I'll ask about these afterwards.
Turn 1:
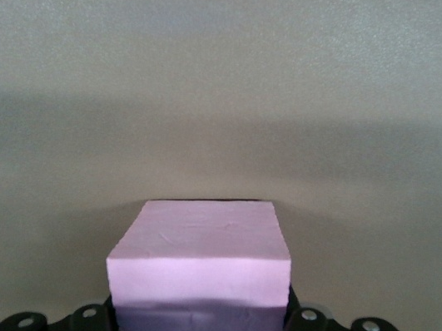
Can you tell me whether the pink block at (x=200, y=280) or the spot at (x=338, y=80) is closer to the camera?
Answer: the pink block at (x=200, y=280)
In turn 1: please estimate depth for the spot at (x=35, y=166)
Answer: 15.7 centimeters
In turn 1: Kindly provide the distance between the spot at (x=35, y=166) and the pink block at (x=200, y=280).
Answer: 10.3 centimeters
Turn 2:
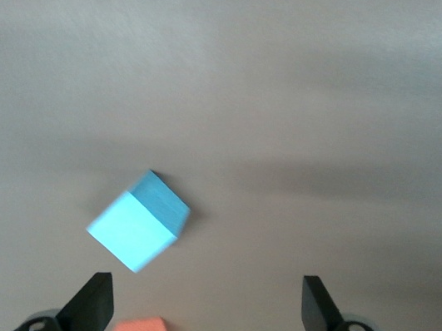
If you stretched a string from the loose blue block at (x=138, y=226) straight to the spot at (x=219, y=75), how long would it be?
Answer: 15.6 centimeters
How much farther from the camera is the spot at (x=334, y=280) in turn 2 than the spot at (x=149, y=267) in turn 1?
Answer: 24.5 centimeters
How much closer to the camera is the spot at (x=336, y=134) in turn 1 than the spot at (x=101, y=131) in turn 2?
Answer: 16.3 centimeters
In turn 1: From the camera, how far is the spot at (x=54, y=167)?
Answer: 15.8 centimeters
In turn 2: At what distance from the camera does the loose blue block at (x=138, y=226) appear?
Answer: 29.1 centimeters
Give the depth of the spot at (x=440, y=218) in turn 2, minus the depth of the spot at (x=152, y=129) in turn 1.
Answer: 16.2 centimeters
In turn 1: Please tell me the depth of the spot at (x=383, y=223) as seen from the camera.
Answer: 17.7 centimeters
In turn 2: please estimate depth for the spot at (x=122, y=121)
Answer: 32.0 centimeters
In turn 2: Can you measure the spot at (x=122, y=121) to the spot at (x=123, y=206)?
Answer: 8.7 centimeters
